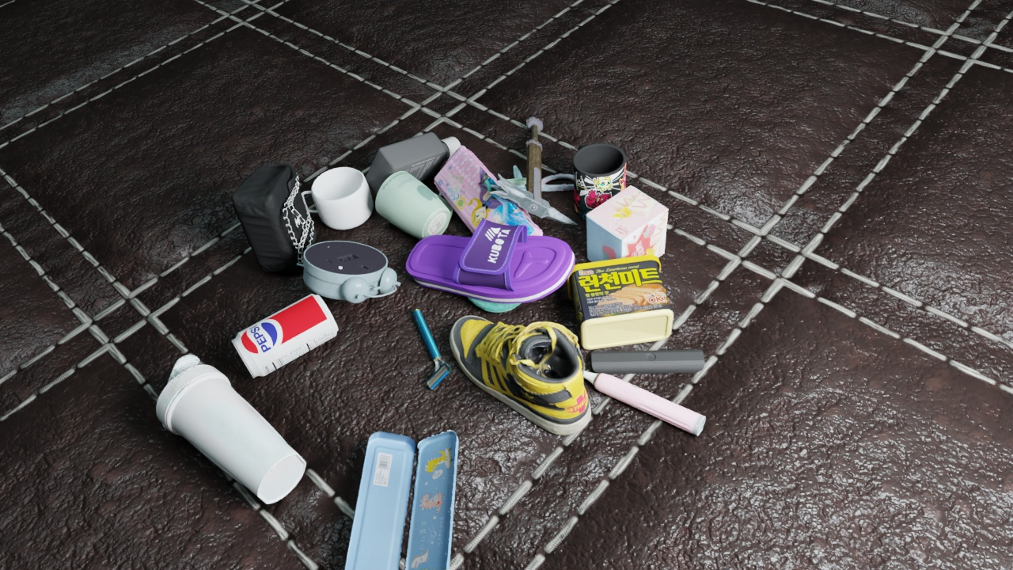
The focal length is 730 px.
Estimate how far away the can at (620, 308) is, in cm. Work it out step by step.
Opposite edges: (573, 307), (667, 294)
True size across the view ≈ 13.1 cm
Apparent size = sqrt((667 - 573)^2 + (307 - 294)^2) = 95 px
Depth = focal length * true size / apparent size = 730 * 13.1 / 95 = 100.7 cm
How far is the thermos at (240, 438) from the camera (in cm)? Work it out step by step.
Opposite edges: (168, 378), (301, 479)
True size across the view ≈ 21.0 cm
Apparent size = sqrt((301 - 168)^2 + (479 - 378)^2) = 167 px
Depth = focal length * true size / apparent size = 730 * 21.0 / 167 = 91.8 cm
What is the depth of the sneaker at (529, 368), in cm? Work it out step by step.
Opposite edges: (452, 326), (591, 419)
True size across the view ≈ 21.6 cm
Apparent size = sqrt((591 - 452)^2 + (419 - 326)^2) = 167 px
Depth = focal length * true size / apparent size = 730 * 21.6 / 167 = 94.4 cm
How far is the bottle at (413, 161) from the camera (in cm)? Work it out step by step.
Opposite edges: (367, 170), (460, 145)
True size across the view ≈ 16.4 cm
Apparent size = sqrt((460 - 367)^2 + (170 - 145)^2) = 96 px
Depth = focal length * true size / apparent size = 730 * 16.4 / 96 = 124.7 cm
